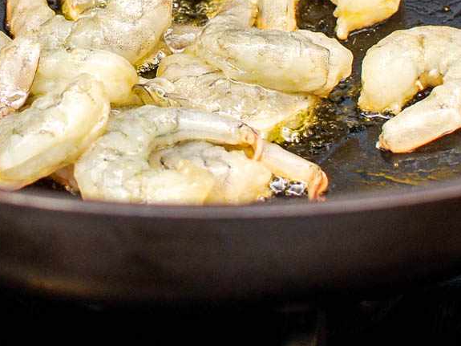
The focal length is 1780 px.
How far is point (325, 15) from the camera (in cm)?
63.8
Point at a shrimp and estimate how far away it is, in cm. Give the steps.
Pixel: (180, 168)
Edges: (79, 159), (322, 173)
Size in the image = sqrt((322 - 79)**2 + (173 - 159)**2) = 243 px
Actual size ~ 7.2 cm
Distance = focal length * actual size / size in the image = 1780 * 7.2 / 243 = 52.7 cm
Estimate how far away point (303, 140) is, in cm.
57.9
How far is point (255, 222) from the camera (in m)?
0.436
